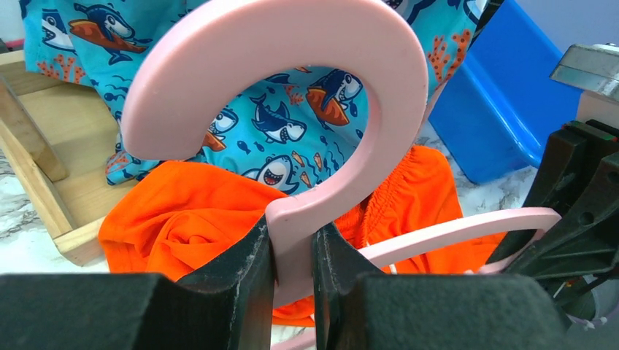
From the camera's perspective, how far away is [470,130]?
1.661 feet

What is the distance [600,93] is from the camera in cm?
17.9

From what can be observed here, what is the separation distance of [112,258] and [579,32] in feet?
2.776

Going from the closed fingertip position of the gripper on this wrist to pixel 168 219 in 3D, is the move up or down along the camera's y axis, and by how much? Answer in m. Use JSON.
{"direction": "down", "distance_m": 0.023}

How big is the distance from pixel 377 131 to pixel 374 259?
0.257 feet

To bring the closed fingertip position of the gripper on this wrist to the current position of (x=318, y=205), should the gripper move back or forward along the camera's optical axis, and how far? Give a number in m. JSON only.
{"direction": "back", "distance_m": 0.042}

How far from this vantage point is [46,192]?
285 mm

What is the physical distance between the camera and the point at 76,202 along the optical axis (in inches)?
13.13

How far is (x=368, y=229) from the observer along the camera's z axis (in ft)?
1.250

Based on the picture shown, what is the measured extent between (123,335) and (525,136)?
0.790 meters

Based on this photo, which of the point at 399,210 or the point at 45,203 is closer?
the point at 45,203

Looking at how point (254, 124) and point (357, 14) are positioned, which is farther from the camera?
point (254, 124)

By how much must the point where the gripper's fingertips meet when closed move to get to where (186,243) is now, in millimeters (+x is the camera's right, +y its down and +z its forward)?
(-110, 42, 143)

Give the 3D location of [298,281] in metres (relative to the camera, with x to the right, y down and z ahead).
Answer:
(-0.006, 0.042, 0.131)

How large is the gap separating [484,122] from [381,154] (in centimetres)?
45.2

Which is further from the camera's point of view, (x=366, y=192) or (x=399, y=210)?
(x=399, y=210)

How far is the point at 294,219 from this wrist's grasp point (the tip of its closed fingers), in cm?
4.0

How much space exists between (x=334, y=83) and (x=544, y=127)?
1.850 ft

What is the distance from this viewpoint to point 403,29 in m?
0.071

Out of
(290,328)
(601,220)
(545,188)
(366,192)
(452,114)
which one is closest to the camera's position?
(366,192)

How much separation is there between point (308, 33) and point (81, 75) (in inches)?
16.32

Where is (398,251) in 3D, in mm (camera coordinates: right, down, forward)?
(42, 36, 156)

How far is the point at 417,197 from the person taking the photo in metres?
0.427

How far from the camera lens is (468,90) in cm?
48.3

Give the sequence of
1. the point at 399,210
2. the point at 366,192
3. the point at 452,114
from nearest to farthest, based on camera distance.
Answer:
the point at 366,192 → the point at 399,210 → the point at 452,114

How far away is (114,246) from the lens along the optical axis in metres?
0.306

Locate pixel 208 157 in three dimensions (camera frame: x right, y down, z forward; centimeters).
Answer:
(-11.3, -2.3, 34.3)
